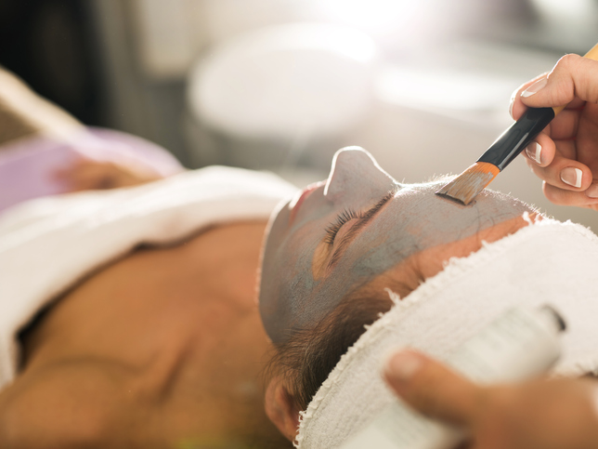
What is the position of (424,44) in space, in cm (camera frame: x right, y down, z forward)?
(26, -37, 96)

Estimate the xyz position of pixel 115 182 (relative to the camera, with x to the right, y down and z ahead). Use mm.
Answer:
(-454, -103, 1134)

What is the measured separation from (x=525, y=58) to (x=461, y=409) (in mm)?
645

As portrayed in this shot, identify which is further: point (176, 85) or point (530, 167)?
point (176, 85)

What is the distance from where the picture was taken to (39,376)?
22.9 inches

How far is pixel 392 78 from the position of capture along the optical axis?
92cm

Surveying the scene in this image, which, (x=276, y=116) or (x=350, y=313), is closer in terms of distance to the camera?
(x=350, y=313)

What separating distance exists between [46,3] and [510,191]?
1.93 metres

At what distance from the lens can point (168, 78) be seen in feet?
5.43

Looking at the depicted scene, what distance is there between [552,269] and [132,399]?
50 cm

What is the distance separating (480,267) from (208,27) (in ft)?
4.97

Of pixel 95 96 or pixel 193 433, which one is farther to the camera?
pixel 95 96

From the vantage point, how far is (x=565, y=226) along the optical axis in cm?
33

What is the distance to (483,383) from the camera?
0.72 feet

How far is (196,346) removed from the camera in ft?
2.16

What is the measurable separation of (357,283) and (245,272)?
44 cm

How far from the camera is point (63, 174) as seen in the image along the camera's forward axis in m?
1.11

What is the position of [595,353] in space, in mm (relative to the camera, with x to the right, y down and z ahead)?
(186, 81, 292)

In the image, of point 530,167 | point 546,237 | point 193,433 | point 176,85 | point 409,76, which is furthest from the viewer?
point 176,85

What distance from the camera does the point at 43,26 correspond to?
1.77m

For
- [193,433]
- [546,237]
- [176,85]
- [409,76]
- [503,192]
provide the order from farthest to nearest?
[176,85]
[409,76]
[193,433]
[503,192]
[546,237]

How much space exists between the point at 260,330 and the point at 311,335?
0.16m

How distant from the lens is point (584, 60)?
1.32 ft
